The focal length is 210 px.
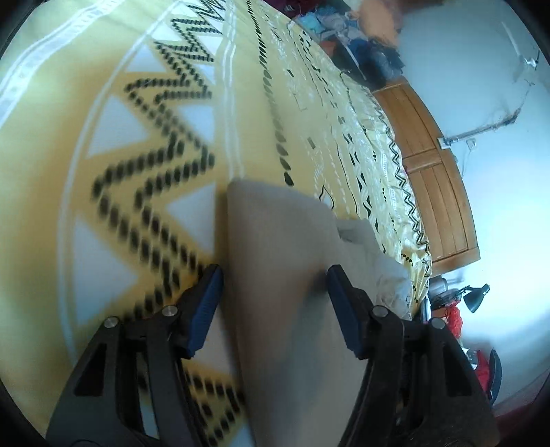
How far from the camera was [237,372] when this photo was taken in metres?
0.096

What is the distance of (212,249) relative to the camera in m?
0.116

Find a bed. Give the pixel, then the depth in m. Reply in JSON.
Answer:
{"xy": [144, 113], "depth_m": 0.098}

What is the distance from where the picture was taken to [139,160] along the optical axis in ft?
0.299

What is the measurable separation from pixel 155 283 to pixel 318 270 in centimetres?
9.7

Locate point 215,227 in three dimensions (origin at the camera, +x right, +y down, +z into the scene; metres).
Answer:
(-0.033, 0.005, 0.121)

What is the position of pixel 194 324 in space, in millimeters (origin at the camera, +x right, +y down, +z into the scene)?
(-29, 40, 68)

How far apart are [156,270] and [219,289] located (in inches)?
1.30

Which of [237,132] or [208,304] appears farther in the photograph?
[237,132]

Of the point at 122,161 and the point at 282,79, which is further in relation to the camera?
the point at 282,79

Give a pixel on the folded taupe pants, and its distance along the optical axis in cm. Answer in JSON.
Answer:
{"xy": [282, 261], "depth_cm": 11.8}

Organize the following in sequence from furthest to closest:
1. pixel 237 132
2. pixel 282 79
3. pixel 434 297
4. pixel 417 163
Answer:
pixel 417 163 > pixel 434 297 > pixel 282 79 > pixel 237 132

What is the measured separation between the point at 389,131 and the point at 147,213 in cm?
121.4

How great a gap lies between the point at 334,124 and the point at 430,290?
1.118 m

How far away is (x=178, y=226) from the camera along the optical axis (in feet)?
0.335

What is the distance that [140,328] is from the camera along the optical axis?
0.061 meters

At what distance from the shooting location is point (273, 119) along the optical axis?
0.770ft

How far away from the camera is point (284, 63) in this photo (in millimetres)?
375

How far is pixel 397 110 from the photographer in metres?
1.245
